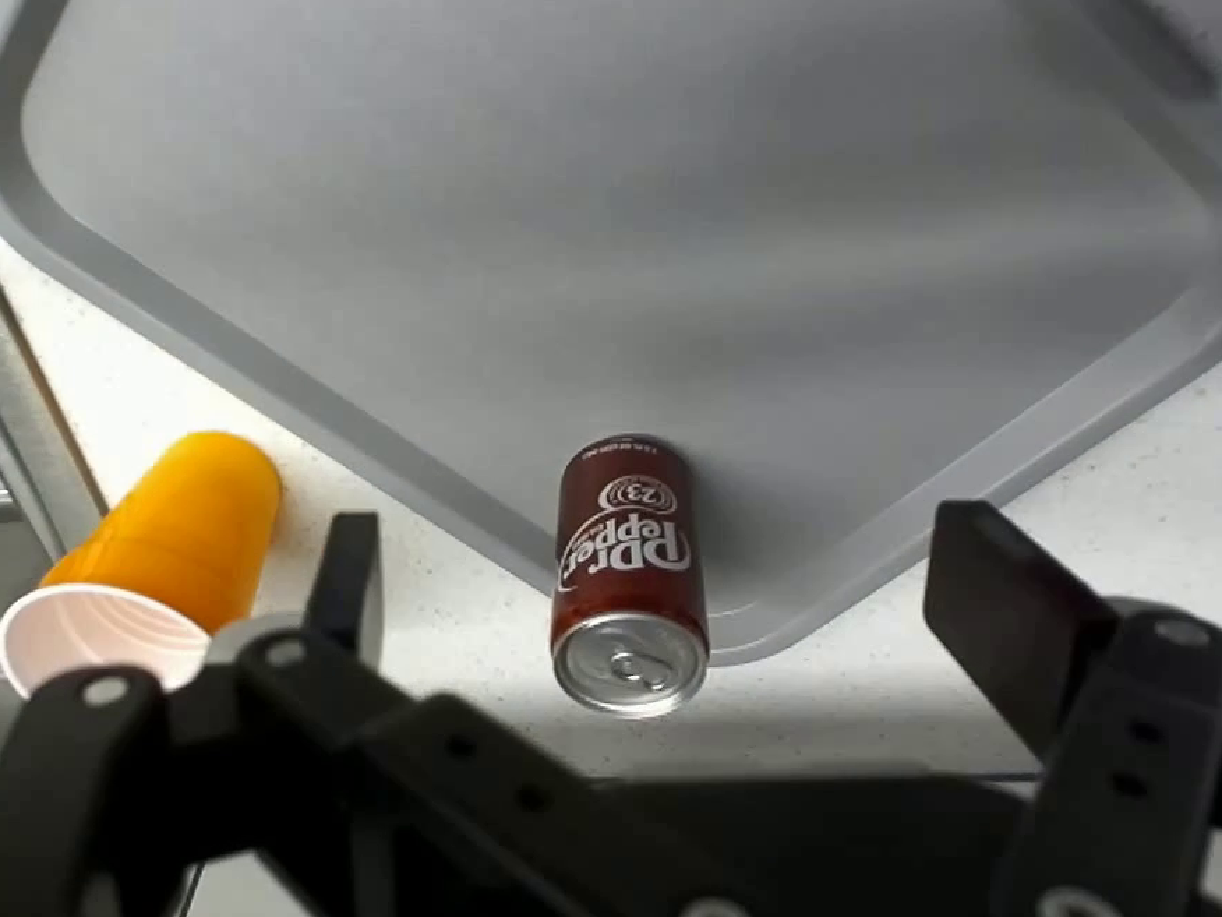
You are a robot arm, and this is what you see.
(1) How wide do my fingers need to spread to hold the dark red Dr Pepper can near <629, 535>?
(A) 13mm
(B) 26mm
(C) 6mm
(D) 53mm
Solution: D
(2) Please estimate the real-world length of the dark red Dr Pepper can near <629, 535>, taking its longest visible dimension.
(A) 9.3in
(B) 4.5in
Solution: B
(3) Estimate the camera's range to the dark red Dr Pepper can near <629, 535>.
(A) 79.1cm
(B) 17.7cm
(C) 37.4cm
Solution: C
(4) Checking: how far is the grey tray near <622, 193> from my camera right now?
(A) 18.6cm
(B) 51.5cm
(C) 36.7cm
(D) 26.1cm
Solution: C
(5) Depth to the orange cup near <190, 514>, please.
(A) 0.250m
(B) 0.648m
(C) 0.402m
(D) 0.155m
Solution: C
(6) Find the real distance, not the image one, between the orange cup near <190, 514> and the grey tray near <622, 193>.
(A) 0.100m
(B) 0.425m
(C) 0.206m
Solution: C
